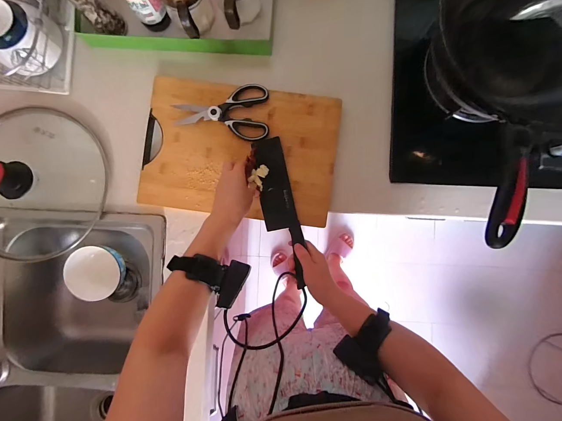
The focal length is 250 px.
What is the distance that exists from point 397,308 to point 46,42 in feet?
6.318

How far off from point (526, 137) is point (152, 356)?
54.8 cm

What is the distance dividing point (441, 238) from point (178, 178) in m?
1.399

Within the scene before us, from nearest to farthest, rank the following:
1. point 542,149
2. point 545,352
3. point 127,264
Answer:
point 542,149 < point 127,264 < point 545,352

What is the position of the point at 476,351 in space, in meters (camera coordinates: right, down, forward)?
(1.108, 0.798, 1.426)

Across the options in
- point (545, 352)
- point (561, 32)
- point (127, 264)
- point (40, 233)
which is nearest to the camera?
point (561, 32)

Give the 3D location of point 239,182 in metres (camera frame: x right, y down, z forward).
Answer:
(-0.068, -0.046, 0.420)

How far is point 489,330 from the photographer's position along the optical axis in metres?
1.403

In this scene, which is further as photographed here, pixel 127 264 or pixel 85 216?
pixel 127 264

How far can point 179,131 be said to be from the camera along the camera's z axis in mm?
504

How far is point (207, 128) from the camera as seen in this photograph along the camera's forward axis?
0.502 metres

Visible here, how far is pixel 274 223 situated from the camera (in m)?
0.495

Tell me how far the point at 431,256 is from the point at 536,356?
68.3cm

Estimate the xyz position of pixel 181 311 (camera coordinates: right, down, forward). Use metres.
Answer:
(-0.125, 0.128, 0.320)

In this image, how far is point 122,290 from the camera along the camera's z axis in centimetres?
67.3

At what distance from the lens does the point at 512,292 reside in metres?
1.334

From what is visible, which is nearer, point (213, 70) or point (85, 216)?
point (213, 70)

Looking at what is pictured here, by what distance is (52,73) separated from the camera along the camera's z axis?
20.75 inches

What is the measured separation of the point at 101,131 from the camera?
530mm

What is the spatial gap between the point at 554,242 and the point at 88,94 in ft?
5.991

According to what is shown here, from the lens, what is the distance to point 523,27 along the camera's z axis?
410mm

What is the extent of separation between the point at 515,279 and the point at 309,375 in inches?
58.61

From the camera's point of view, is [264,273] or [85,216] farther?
[264,273]
